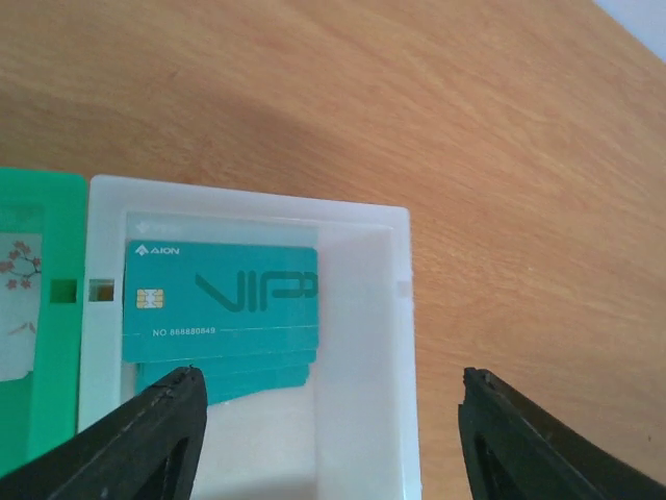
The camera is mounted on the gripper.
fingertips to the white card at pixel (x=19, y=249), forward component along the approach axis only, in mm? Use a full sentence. The fingertips would come level with the white card at pixel (x=19, y=249) after a forward move of 72 mm.
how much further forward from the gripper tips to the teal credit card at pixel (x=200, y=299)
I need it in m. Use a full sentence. The teal credit card at pixel (x=200, y=299) lies ahead of the gripper tips, along the gripper axis, by 0.089 m.
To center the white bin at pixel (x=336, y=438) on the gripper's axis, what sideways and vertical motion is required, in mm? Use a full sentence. Aligning the claw with the white bin at pixel (x=336, y=438) in the gripper's own frame takes 2 mm right and 105 mm down.
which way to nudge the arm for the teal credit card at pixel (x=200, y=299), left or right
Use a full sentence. To grasp the teal credit card at pixel (x=200, y=299), the jaws have to slide left.
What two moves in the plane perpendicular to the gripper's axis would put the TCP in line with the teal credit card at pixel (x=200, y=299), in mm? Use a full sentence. To center the teal credit card at pixel (x=200, y=299) on the tool axis, the gripper moves 63 mm left and 34 mm down.
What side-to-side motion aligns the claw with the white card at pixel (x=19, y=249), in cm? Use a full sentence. With respect to the gripper tips, the lateral displacement of the white card at pixel (x=19, y=249) is 12.7 cm left.
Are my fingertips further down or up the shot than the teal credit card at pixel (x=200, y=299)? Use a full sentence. In the shot, the fingertips appear further down.
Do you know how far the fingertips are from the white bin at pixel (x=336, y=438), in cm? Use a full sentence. The white bin at pixel (x=336, y=438) lies roughly 12.7 cm from the fingertips.
